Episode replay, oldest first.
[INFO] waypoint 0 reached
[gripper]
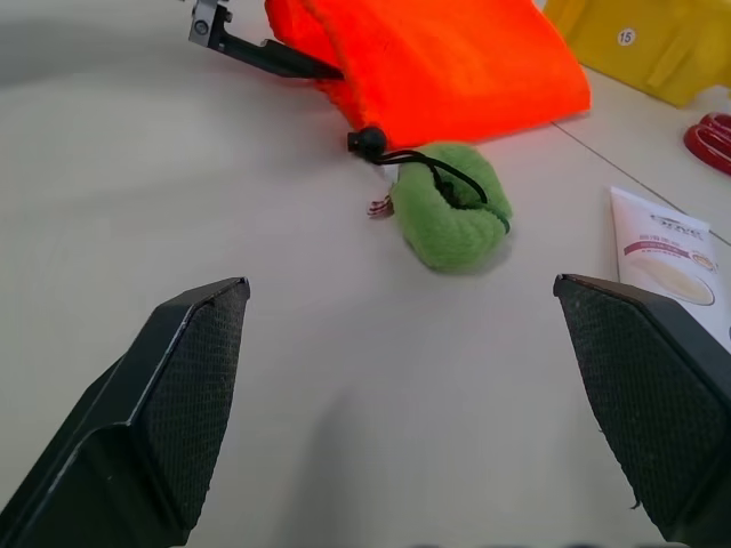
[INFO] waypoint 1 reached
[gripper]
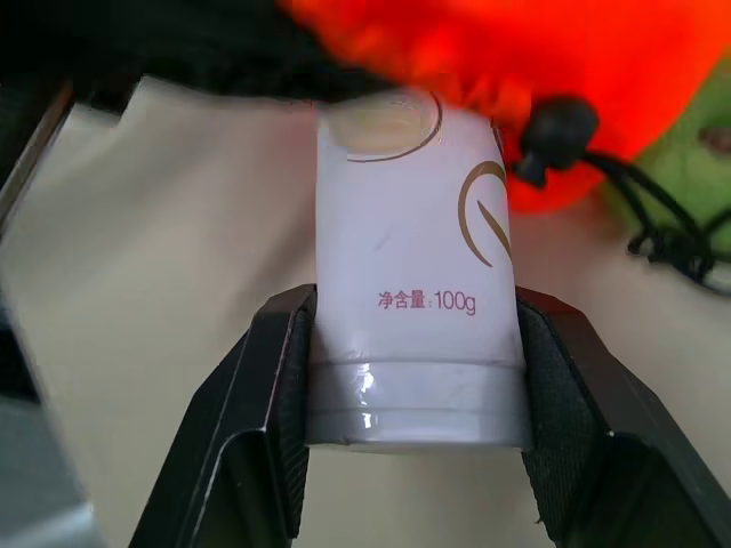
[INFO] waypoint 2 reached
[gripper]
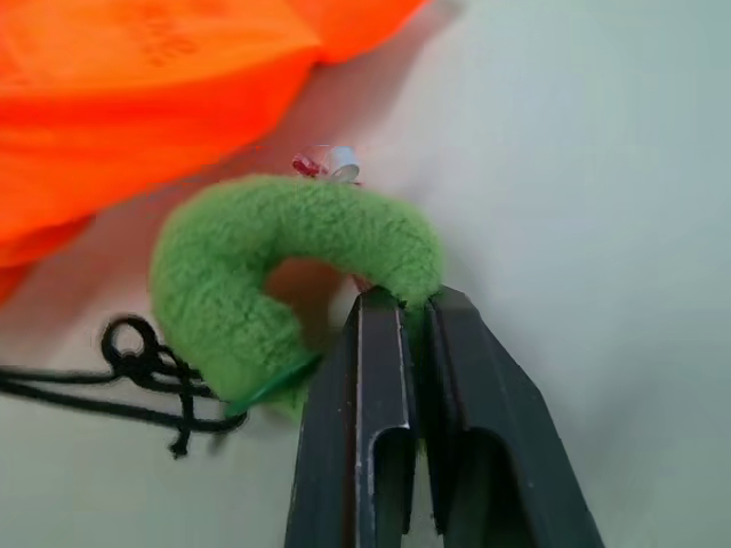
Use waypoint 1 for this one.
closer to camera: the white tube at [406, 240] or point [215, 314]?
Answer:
white tube at [406, 240]
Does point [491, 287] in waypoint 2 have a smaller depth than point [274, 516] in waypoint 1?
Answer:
no
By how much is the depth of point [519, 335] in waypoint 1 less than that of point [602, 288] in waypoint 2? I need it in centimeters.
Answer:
2.6
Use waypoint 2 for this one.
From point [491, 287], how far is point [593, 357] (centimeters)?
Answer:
2.7
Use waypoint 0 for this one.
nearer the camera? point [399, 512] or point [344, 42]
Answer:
point [399, 512]
